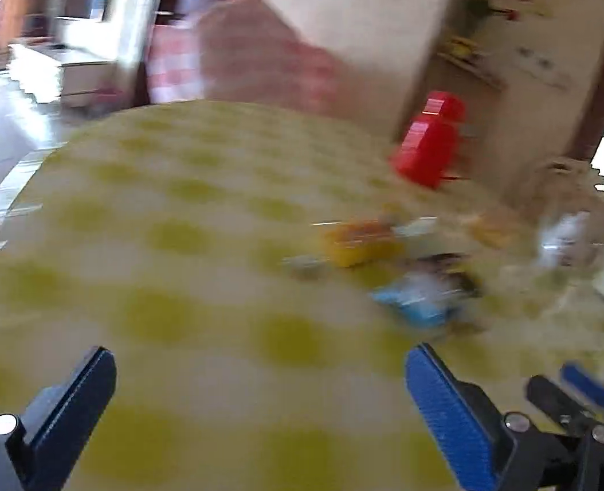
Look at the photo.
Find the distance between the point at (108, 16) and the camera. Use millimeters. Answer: 2301 mm
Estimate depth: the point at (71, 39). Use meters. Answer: 2.77 m
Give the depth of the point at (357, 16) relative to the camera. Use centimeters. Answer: 130 cm
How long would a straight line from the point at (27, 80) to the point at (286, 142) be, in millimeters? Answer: 3616 mm
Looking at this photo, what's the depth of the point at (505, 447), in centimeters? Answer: 6 cm
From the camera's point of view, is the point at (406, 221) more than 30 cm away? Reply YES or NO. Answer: YES
